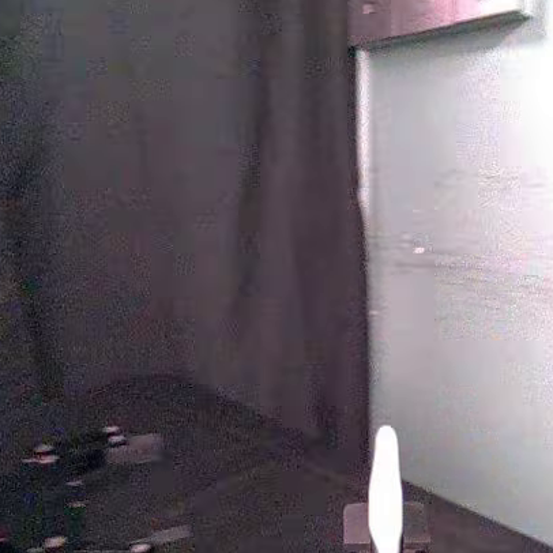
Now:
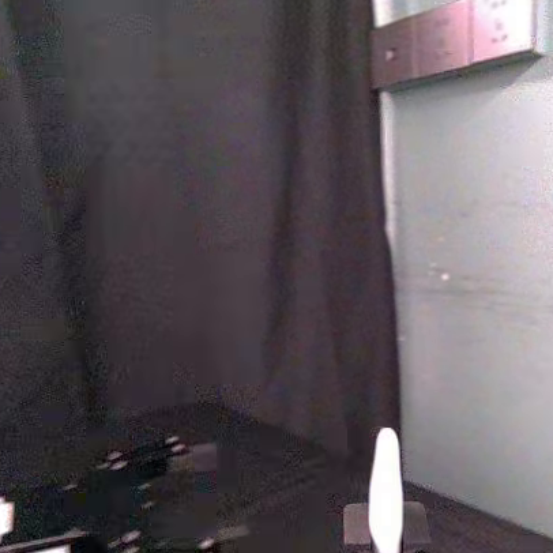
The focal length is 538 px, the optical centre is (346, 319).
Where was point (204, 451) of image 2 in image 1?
[146, 442]
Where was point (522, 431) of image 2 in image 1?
[490, 410]
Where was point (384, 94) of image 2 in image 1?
[361, 52]
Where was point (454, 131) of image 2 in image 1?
[433, 96]
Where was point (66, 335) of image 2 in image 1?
[14, 303]
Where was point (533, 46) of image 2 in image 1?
[519, 7]
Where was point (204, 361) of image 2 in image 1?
[166, 331]
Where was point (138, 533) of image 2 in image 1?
[62, 538]
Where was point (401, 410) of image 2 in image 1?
[370, 388]
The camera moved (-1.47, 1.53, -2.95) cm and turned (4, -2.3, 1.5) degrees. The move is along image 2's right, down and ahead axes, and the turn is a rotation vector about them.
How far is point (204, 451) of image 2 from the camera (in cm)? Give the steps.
Match in image 1: (146, 442)
Lens distortion: small
Without the rotation = (146, 442) rotated by (-4, 2.3, -1.5) degrees = (171, 485)
Parallax in y = 485 - 451 = 34 px
Pixels from centre = 485 - 319 = 166 px
Depth = (focal length * move down - pixels from centre * move ahead) / parallax = (538 * 1.53 - 166 * (-2.95)) / 34 = (823.14 - (-489.7)) / 34 = 1312.84 / 34 = 38.6 cm
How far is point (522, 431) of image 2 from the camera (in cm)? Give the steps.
Match in image 1: (490, 410)
Lens distortion: small
Without the rotation = (490, 410) rotated by (-4, 2.3, -1.5) degrees = (519, 446)
Parallax in y = 446 - 431 = 15 px
Pixels from centre = 446 - 319 = 127 px
Depth = (focal length * move down - pixels from centre * move ahead) / parallax = (538 * 1.53 - 127 * (-2.95)) / 15 = (823.14 - (-374.65)) / 15 = 1197.79 / 15 = 79.9 cm
